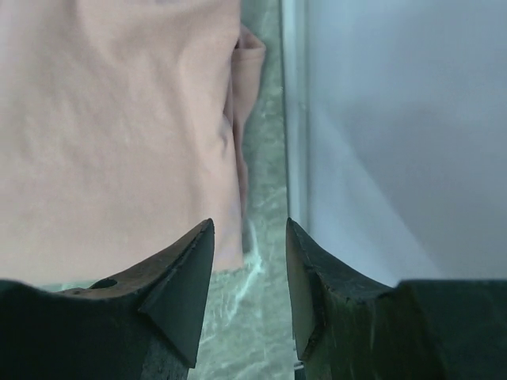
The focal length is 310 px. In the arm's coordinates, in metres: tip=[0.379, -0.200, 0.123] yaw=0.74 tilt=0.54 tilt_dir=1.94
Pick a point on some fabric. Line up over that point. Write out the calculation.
Fabric: pixel (127, 96)
Where the gripper would land: (230, 177)
Error right in the image ≈ -0.063 m
Error up in the image ≈ 0.054 m
Image right, in the arm's axes = (cos(yaw), sin(yaw)) = (cos(0.74), sin(0.74)) = (0.738, 0.674)
Image up, in the arm's axes = (-sin(yaw), cos(yaw)) = (-0.674, 0.738)
Move = error right · image right + error up · image up = -0.063 · (0.738, 0.674) + 0.054 · (-0.674, 0.738) = (-0.083, -0.003) m
New position = tip + move = (0.379, -0.200) + (-0.083, -0.003) = (0.296, -0.203) m
Length of the move = √((-0.083)² + (-0.003)²) = 0.083 m
Lined up already (within 0.02 m)? 0.083 ≥ 0.02, so no
